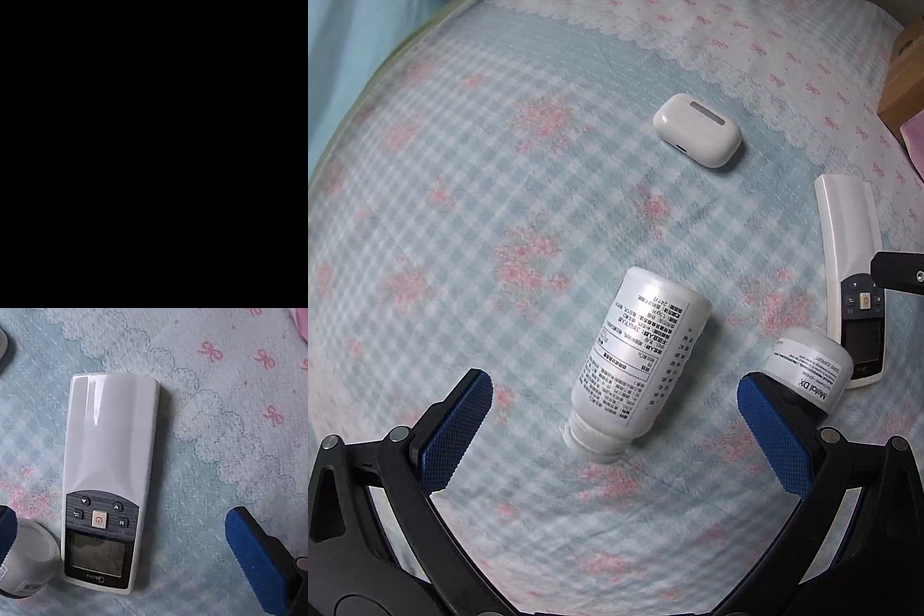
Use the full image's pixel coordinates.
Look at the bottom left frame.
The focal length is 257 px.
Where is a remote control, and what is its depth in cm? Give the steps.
Pixel: (108, 478)
Opposite edges: (63, 478), (149, 486)
Size in pixels = √((149 − 63)² + (486 − 478)²) = 86 px
Actual size ≈ 5.7 cm
Distance from the camera = focal length × actual size ÷ size in pixels = 257 × 5.7 ÷ 86 = 17.0 cm
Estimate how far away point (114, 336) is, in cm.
16.6
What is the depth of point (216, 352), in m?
0.154
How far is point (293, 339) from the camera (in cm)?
14.2
